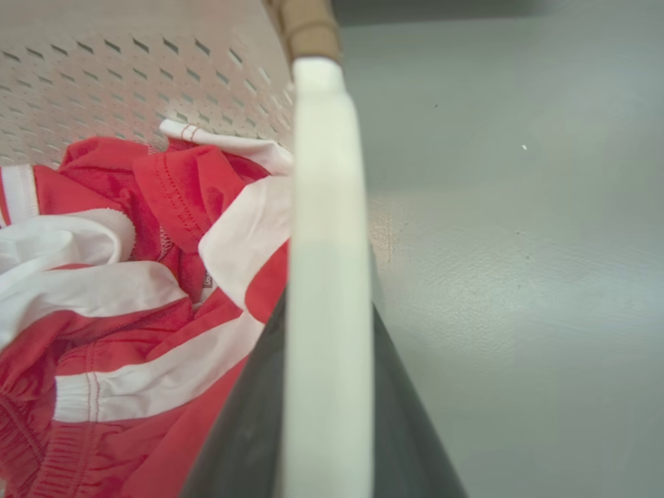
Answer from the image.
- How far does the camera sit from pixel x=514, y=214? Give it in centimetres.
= 17.6
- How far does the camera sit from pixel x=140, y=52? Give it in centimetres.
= 14.1
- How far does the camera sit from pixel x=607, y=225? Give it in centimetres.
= 16.6
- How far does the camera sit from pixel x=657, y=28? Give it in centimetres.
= 17.4
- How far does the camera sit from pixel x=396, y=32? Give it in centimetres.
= 20.1
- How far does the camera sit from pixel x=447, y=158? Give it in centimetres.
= 18.6
